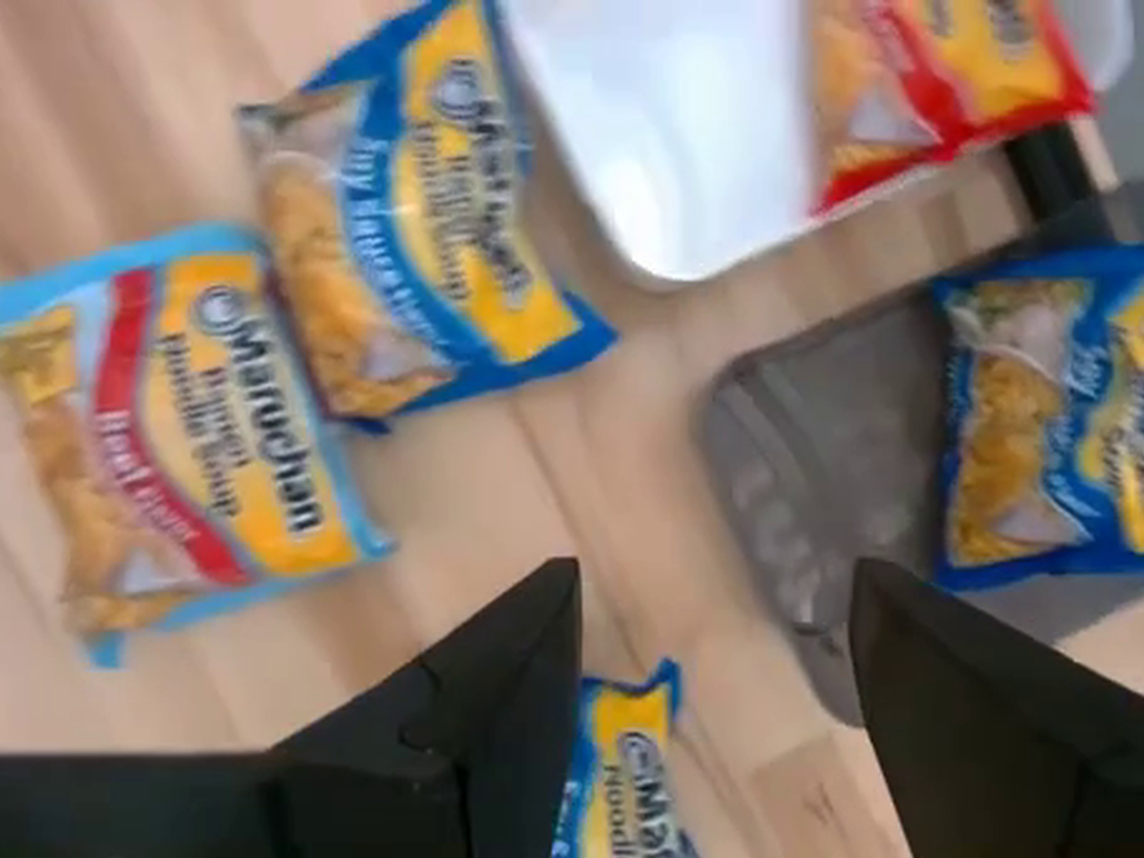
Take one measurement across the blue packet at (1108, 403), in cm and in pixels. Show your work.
Real size: about 12.4 cm
Edge pixels: (1107, 248), (1110, 571)
Size in the image = sqrt((1110 - 1107)^2 + (571 - 248)^2) = 323 px
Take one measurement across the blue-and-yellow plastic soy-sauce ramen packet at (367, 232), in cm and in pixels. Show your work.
Real size: about 9.8 cm
Edge pixels: (277, 265), (525, 175)
Size in the image = sqrt((525 - 277)^2 + (265 - 175)^2) = 264 px
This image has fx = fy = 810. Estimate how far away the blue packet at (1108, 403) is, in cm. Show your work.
Depth = focal length * real size / size in the image = 810 * 12.4 / 323 = 31.1 cm
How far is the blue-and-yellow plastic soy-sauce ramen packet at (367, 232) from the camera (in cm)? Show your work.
Depth = focal length * real size / size in the image = 810 * 9.8 / 264 = 30.1 cm
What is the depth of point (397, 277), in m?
0.282
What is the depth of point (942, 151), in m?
0.294
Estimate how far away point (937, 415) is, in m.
0.360
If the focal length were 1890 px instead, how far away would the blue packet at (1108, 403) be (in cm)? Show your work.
Depth = focal length * real size / size in the image = 1890 * 12.4 / 323 = 72.6 cm
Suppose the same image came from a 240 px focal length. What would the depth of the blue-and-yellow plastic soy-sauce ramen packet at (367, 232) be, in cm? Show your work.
Depth = focal length * real size / size in the image = 240 * 9.8 / 264 = 8.9 cm
